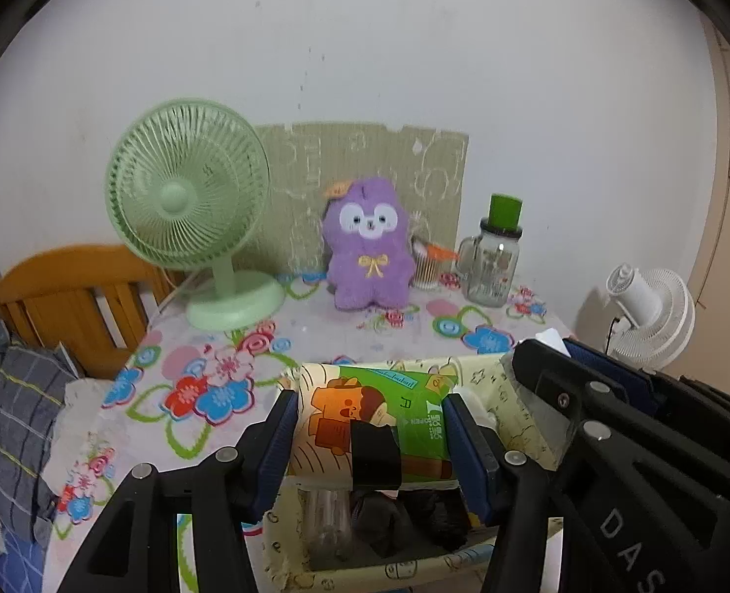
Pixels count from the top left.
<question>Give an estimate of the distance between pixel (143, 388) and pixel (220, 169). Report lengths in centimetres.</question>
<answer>28.4 centimetres</answer>
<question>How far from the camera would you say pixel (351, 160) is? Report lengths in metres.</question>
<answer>0.491 metres</answer>
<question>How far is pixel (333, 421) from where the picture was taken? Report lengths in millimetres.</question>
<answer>102 millimetres</answer>
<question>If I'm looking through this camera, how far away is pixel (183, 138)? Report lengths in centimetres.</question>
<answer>25.0 centimetres</answer>
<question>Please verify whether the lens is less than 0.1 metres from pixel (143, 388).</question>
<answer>no</answer>
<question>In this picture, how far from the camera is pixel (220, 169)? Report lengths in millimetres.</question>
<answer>282 millimetres</answer>
